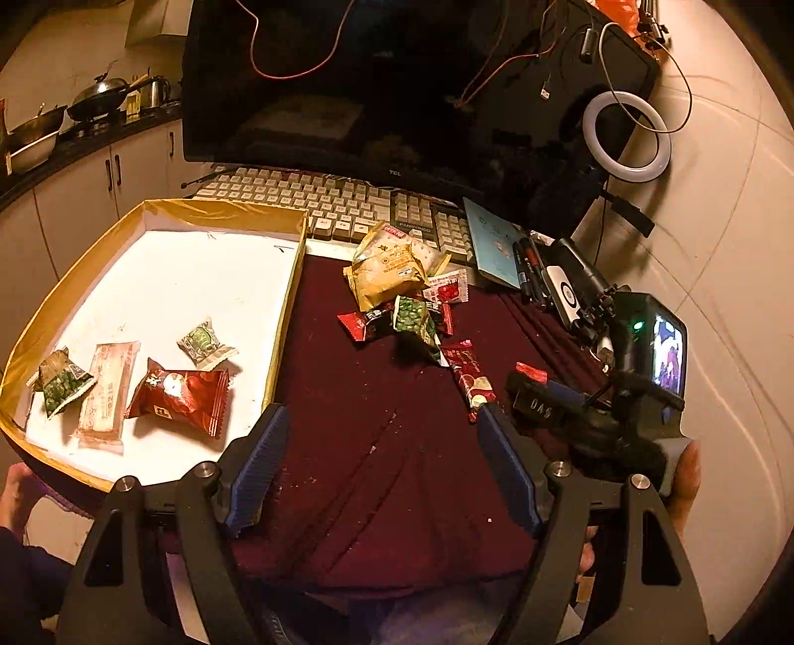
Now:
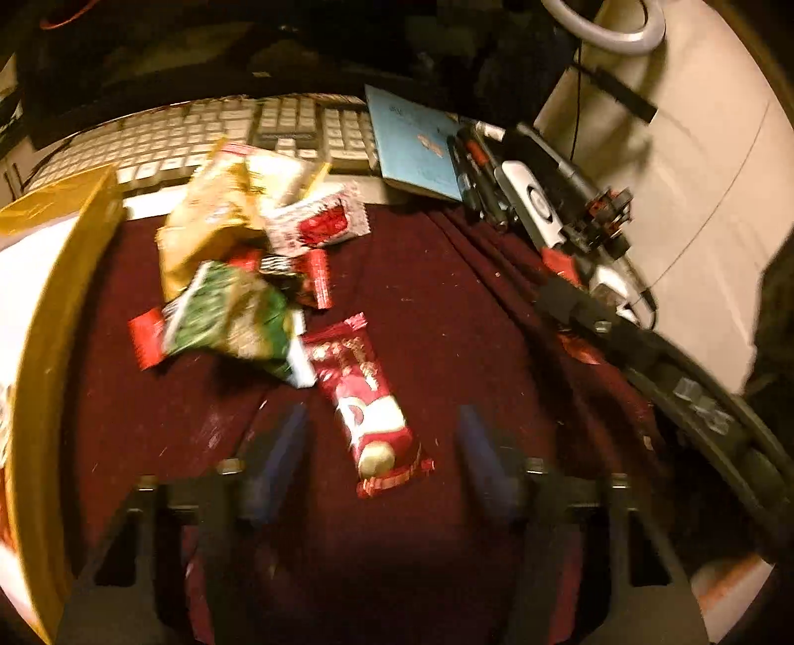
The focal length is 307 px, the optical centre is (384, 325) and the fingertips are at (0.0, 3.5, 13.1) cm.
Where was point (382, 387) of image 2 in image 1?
[482, 372]
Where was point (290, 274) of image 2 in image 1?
[438, 312]
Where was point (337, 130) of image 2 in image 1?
[446, 230]
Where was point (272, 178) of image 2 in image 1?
[422, 258]
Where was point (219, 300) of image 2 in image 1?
[415, 314]
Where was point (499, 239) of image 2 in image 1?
[541, 315]
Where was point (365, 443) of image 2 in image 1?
[474, 393]
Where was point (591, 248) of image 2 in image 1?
[595, 322]
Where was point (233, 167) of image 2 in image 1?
[406, 246]
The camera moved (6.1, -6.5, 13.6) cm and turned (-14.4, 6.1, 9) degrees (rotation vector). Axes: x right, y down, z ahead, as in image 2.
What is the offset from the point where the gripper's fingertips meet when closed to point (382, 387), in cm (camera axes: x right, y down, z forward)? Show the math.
In image 1: (482, 372)
Lens distortion: small
Corrected for the turn = (482, 372) rotated by (14.4, -6.1, -9) degrees = (447, 281)
Disparity in y = 281 − 387 = -106 px
Pixels from centre = 281 − 325 = -44 px
Depth = (focal length × move down − pixels from centre × move ahead) / disparity = (307 × (-6.5) − (-44) × 13.6) / (-106) = (-1995.5 − (-598.4)) / (-106) = -1397.1 / (-106) = 13.2 cm
Right of the camera = (x − centre x) × depth / focal length = (382 − 384) × 13.2 / 307 = -0.1 cm
Down from the camera = (y − centre y) × depth / focal length = (387 − 325) × 13.2 / 307 = 2.7 cm
From the fingertips = (right, down, depth) − fingertips = (-0.1, 2.7, 13.2) − (0.0, 3.5, 13.1) = (-0.1, -0.8, 0.1) cm
Between the fingers? yes
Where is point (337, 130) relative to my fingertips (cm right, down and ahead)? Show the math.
In image 1: (446, 230)
Lens distortion: too large to triangulate
Estimated depth ≈ 24.2 cm
Right of the camera ≈ -4.3 cm
Down from the camera ≈ -18.1 cm
From the fingertips = (right, down, depth) − fingertips = (-4.3, -18.1, 24.2) − (0.0, 3.5, 13.1) = (-4.3, -21.6, 11.1) cm
Between the fingers? no
